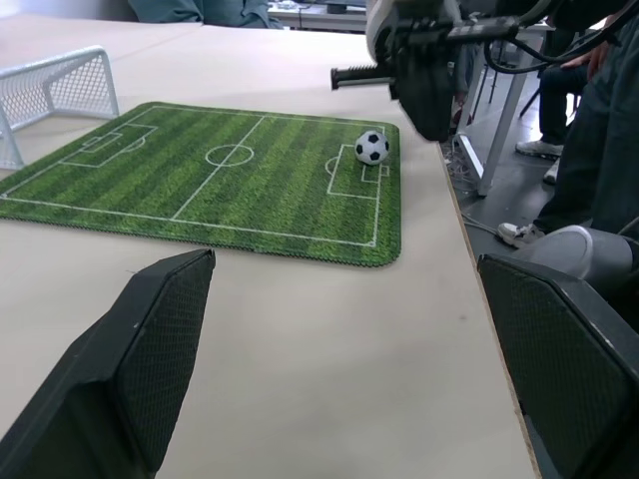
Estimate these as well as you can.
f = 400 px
[request] Of two statements, 'the goal is left of the centre' and 'the goal is right of the centre', which is true, the second or the first?
[A] the second
[B] the first
[reply] B
[request] Knock the soccer ball into the goal: which way does the goal go on camera, right or left?
[A] left
[B] right
[reply] A
